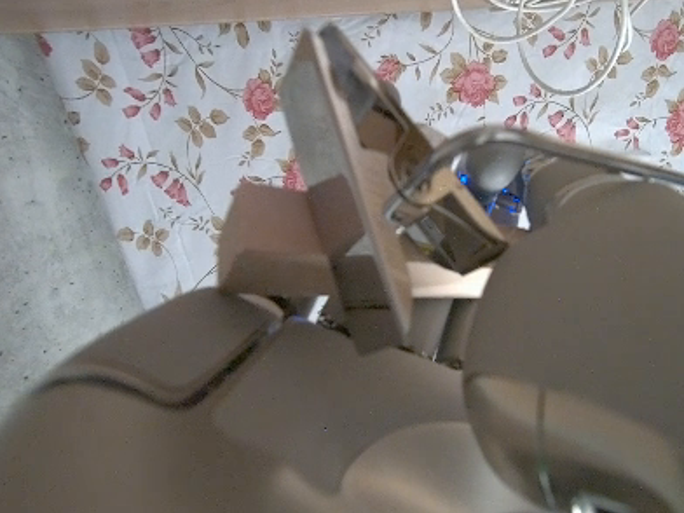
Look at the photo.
From the camera's point of view, is point (100, 307) more than 30 centimetres away? (yes/no)
Yes.
Depth estimate for point (107, 152), please.
62.2 centimetres.
What depth does the camera see point (58, 41) at?
57.8 centimetres.
How far back from the lens is point (651, 95)?
50.4 centimetres.
What's the camera depth reading for point (116, 119)?
60.9 centimetres.
